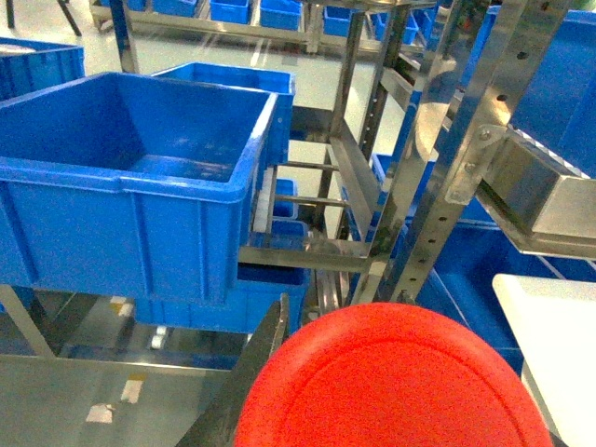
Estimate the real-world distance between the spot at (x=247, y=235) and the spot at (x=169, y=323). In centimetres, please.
48.5
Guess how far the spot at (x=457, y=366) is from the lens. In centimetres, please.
7.2
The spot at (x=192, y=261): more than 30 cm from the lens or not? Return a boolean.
True
